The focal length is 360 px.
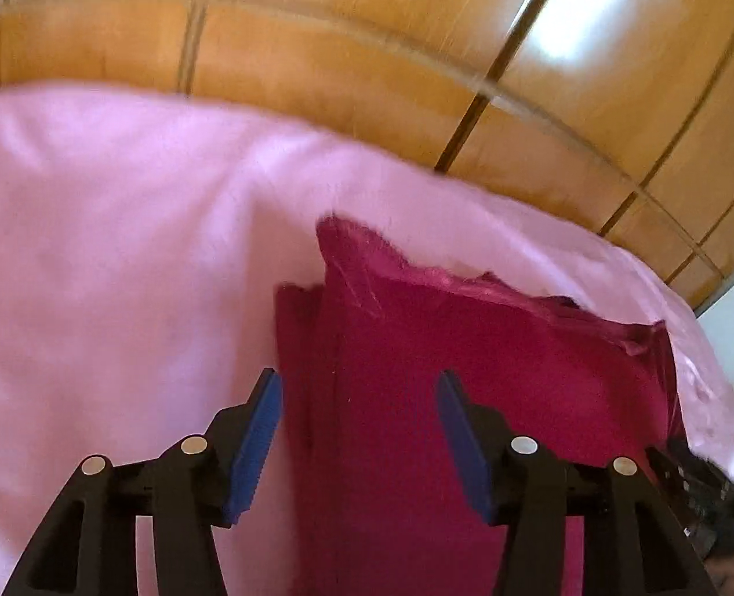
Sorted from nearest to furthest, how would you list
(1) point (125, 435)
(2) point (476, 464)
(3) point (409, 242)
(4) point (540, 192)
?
(2) point (476, 464)
(1) point (125, 435)
(3) point (409, 242)
(4) point (540, 192)

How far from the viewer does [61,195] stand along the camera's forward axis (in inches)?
7.13

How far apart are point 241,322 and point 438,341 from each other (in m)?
0.108

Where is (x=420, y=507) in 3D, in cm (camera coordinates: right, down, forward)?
(2.3, 8.9, 13.1)

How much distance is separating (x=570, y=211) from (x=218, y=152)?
57.6 cm

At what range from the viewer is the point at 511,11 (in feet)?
1.018

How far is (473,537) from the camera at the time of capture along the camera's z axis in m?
0.128

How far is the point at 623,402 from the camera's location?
233mm

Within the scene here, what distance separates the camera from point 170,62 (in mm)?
328

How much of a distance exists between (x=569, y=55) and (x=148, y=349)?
566mm

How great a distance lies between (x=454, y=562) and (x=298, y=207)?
25.0 cm

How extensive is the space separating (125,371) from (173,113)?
28.1 centimetres

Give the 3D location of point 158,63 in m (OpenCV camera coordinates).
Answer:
(-0.267, -0.299, 0.324)

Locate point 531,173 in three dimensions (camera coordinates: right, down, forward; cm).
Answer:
(26.4, -19.7, 49.8)

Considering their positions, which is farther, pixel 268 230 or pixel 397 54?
pixel 397 54

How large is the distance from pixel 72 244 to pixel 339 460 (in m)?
0.204

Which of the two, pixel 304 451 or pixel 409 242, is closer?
pixel 304 451

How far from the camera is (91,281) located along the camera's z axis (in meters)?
0.159

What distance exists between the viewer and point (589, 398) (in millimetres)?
218

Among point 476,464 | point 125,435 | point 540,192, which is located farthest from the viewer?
point 540,192

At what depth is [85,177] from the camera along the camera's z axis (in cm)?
20.0

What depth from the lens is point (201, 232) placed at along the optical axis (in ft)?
0.694

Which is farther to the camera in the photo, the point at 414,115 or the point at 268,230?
the point at 414,115
